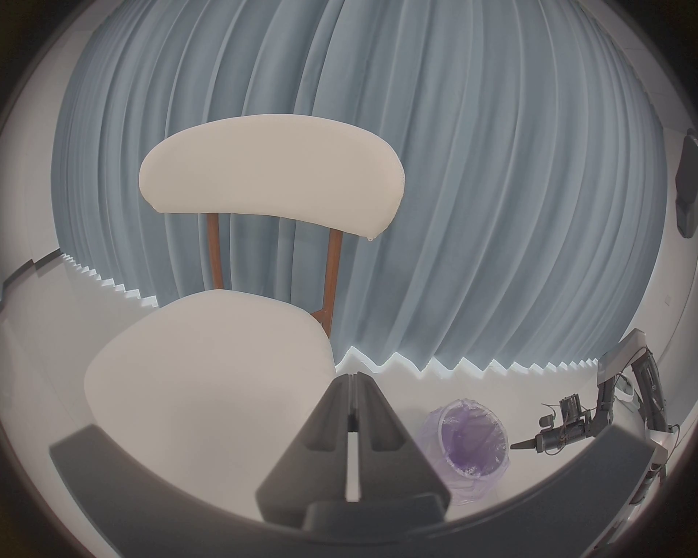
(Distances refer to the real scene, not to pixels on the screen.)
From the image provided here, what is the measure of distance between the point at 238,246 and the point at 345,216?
17.96 inches

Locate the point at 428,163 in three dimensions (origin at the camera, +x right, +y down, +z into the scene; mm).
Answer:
(229, -331, 464)

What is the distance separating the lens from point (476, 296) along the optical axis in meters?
0.67

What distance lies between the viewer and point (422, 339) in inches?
29.43

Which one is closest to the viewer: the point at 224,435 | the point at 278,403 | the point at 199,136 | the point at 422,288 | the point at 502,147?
the point at 224,435

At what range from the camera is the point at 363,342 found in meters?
0.80

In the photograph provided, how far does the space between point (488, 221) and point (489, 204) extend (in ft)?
0.17

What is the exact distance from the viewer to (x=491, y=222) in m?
0.49

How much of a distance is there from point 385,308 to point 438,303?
0.21 metres

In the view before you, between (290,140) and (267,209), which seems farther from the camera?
(267,209)

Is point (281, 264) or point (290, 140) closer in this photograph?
point (290, 140)

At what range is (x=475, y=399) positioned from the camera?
68.4cm

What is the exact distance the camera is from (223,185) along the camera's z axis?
0.30 meters

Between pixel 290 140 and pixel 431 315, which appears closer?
pixel 290 140

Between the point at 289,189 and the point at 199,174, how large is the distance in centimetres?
19.3

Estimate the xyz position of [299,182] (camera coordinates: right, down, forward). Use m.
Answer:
(-0.087, -0.169, 0.301)

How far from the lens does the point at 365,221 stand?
0.27 meters

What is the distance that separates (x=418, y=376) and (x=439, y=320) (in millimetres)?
318

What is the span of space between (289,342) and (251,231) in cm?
43.1

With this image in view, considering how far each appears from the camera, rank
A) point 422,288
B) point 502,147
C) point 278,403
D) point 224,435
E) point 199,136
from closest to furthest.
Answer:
point 224,435, point 278,403, point 199,136, point 502,147, point 422,288

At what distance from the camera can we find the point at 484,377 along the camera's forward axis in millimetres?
798

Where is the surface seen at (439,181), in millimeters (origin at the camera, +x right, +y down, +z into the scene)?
(254, -274, 463)

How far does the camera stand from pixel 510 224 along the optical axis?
1.737 feet
